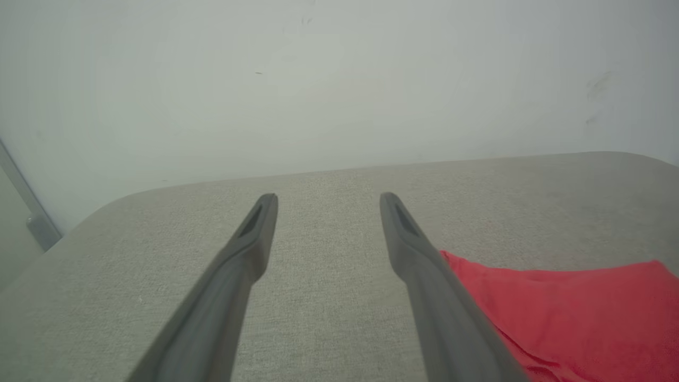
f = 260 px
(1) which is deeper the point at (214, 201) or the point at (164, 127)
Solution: The point at (164, 127).
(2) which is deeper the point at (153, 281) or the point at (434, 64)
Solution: The point at (434, 64).
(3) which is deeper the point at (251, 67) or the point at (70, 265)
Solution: The point at (251, 67).
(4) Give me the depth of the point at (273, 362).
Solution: 190mm.
